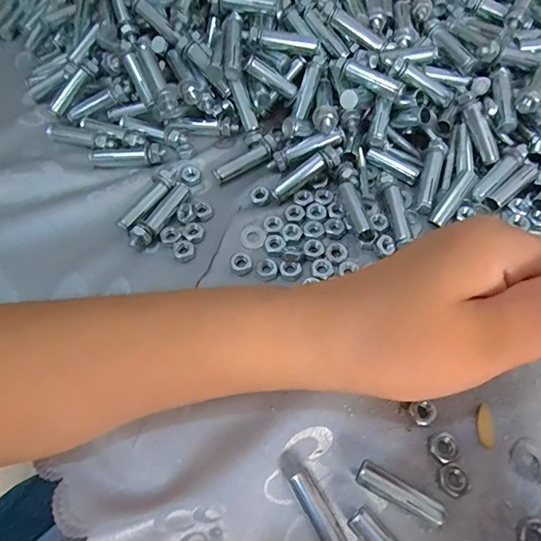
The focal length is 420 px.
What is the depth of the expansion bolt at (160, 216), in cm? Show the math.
Edges: (188, 187), (131, 246)
True size ~ 5.4 cm
Size in pixels = sqrt((188 - 131)**2 + (246 - 187)**2) = 82 px
Depth = focal length * true size / size in pixels = 420 * 5.4 / 82 = 27.7 cm
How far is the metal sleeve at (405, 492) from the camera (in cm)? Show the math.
Edges: (359, 469), (444, 520)
True size ~ 4.6 cm
Size in pixels = sqrt((444 - 359)**2 + (520 - 469)**2) = 99 px
Depth = focal length * true size / size in pixels = 420 * 4.6 / 99 = 19.5 cm
